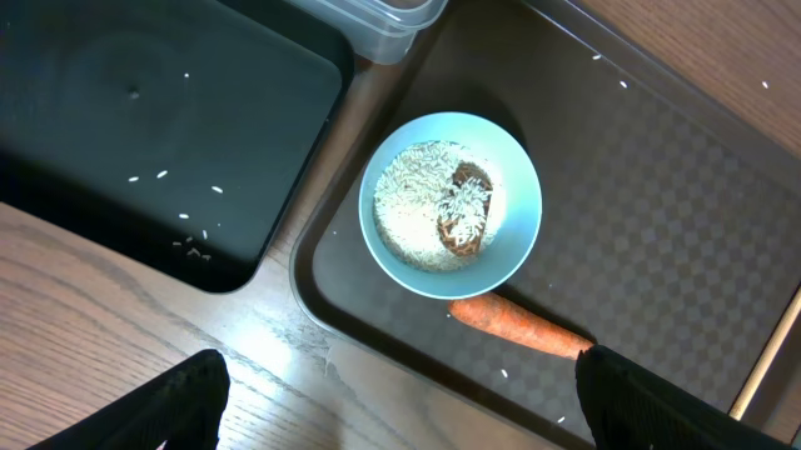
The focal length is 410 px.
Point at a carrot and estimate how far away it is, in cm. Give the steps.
Pixel: (484, 311)
Edges: (513, 341), (526, 310)
Apparent size = sqrt((526 - 513)^2 + (341 - 310)^2) = 34 px
Real size ≈ 2.5 cm
Depth = focal length * real size / apparent size = 410 * 2.5 / 34 = 30.1 cm
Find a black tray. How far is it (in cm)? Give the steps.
Pixel: (660, 268)
Edges: (471, 399), (662, 69)
Apparent size = sqrt((662 - 471)^2 + (399 - 69)^2) = 381 px
Real size ≈ 30.5 cm
Depth = focal length * real size / apparent size = 410 * 30.5 / 381 = 32.8 cm
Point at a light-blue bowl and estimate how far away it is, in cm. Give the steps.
Pixel: (457, 126)
Edges: (450, 113), (450, 298)
Apparent size = 298 - 113 = 185 px
Real size ≈ 12.5 cm
Depth = focal length * real size / apparent size = 410 * 12.5 / 185 = 27.7 cm
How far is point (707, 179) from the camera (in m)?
0.334
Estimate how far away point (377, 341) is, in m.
0.307
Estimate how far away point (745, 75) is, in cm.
33.7
